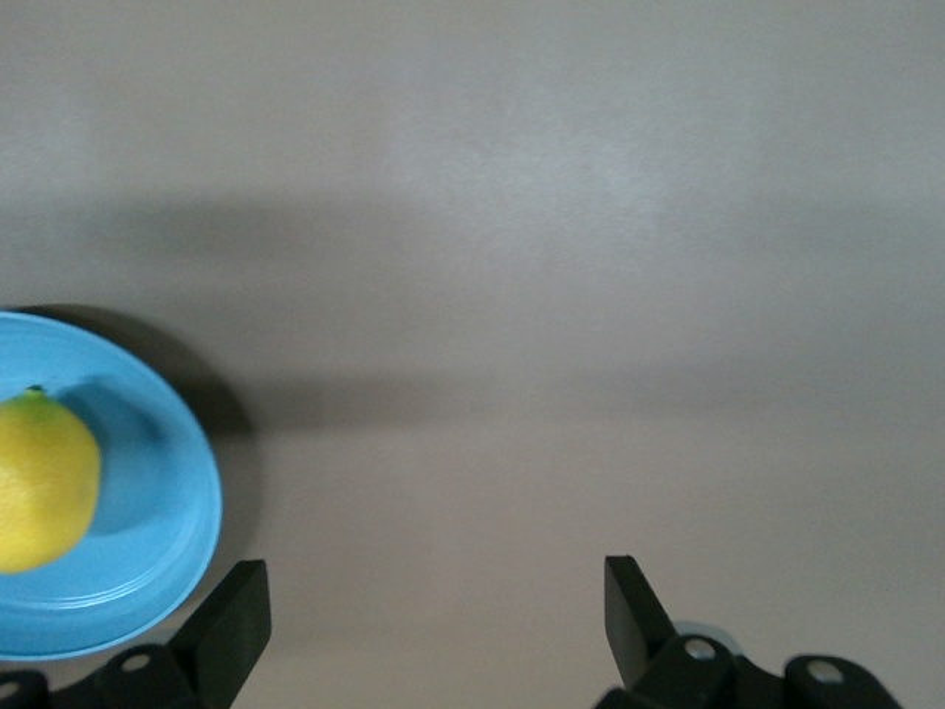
The arm's lateral step to align the jaws with the lemon at [43, 482] is 0.190 m left.
Measured at the fingertips, my distance to the blue plate at [163, 545] is 0.235 m.
The lemon at [43, 482] lies ahead of the gripper tips, along the gripper axis, by 0.101 m.
